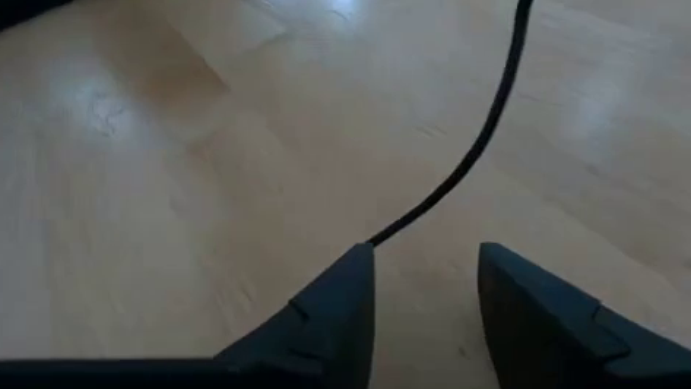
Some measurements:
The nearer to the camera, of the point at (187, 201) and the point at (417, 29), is the point at (187, 201).
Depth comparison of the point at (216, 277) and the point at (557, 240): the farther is the point at (216, 277).
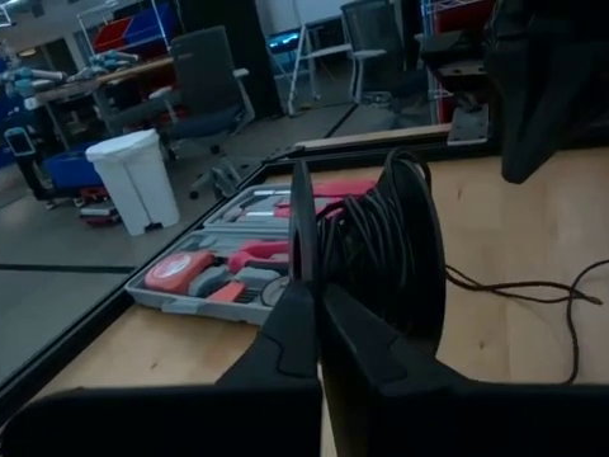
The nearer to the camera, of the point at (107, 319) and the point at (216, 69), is the point at (107, 319).
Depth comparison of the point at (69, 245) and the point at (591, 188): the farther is the point at (69, 245).
